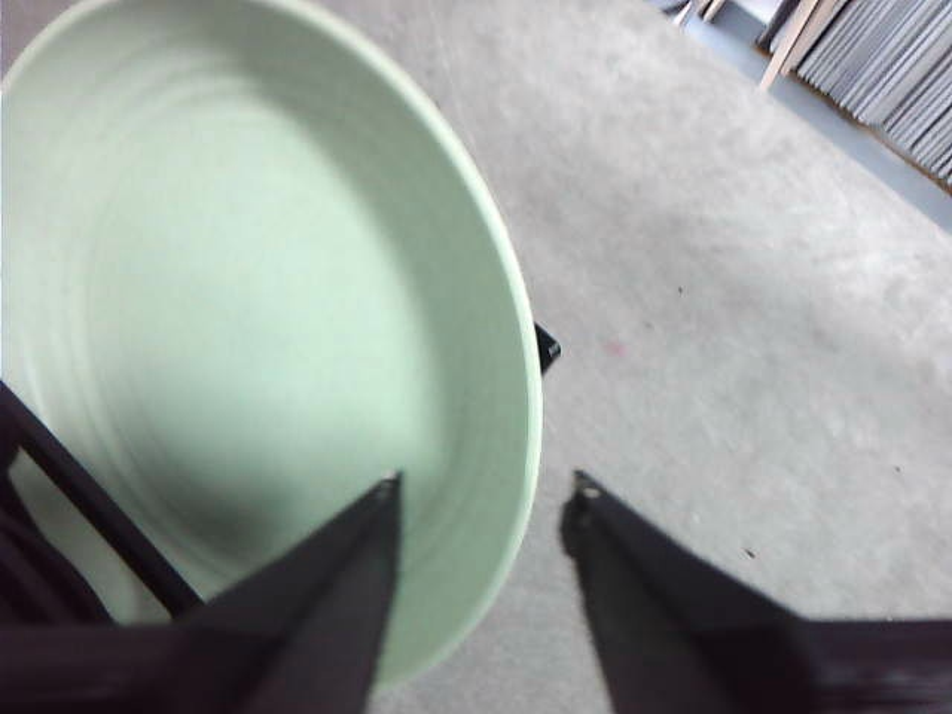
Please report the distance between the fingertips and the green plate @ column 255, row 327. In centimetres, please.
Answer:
11.1 centimeters.
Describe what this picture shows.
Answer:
A gripper's two dark fingers reach over a large, pale green round dish on a mottled grey surface, with a dark object at the left and a row of thin, tightly packed grey items in the top right corner.
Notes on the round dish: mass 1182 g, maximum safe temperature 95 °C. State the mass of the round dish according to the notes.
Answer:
The round dish has a mass of 1182 g.
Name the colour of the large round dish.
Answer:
Pale green
